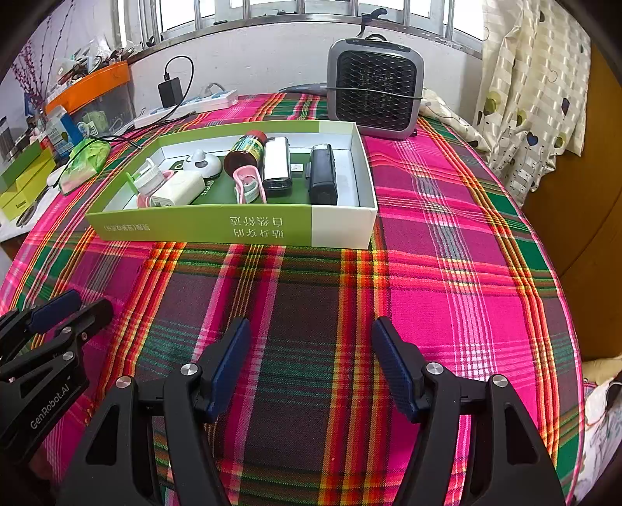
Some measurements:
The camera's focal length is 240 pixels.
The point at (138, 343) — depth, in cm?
The depth is 11 centimetres.
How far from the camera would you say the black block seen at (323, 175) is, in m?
Around 0.16 metres.
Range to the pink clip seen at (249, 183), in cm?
Maybe 17 centimetres.
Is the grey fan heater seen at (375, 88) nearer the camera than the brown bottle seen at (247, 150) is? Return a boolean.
False
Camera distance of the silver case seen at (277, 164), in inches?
I'd estimate 7 inches.
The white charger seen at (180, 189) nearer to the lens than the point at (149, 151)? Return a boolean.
True
